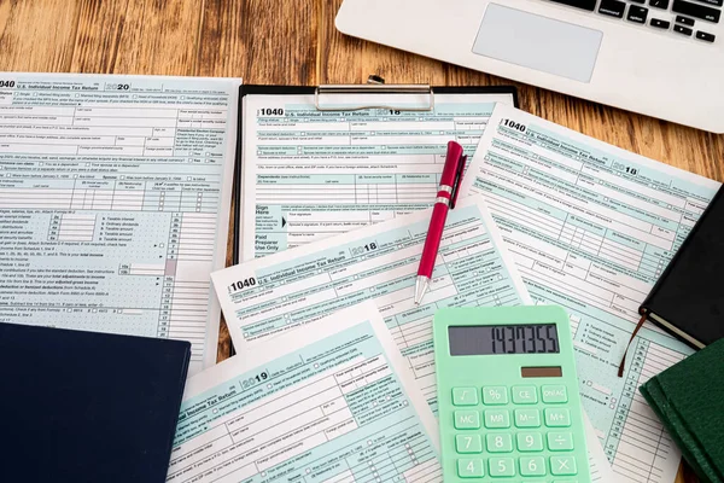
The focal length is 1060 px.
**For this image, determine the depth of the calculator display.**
770 millimeters

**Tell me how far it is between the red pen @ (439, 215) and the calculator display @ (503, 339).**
108 millimeters

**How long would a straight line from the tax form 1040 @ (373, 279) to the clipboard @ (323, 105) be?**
152 millimeters

